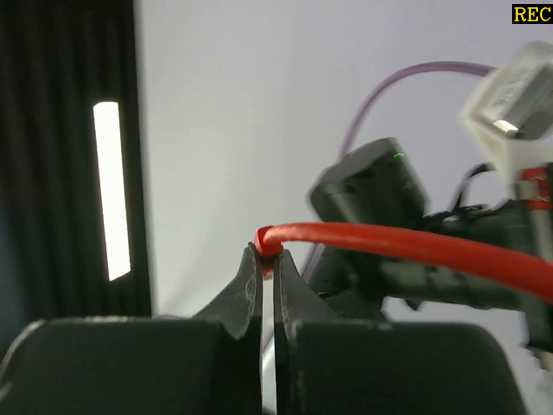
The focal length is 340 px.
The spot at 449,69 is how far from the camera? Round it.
54 cm
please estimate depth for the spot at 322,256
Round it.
28 cm
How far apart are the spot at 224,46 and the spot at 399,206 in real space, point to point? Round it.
59 cm
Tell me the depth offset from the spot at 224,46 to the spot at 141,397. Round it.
-65 cm
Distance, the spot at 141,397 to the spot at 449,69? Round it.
63 cm
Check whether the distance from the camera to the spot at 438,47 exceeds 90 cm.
no
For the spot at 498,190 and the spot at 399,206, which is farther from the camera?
the spot at 498,190
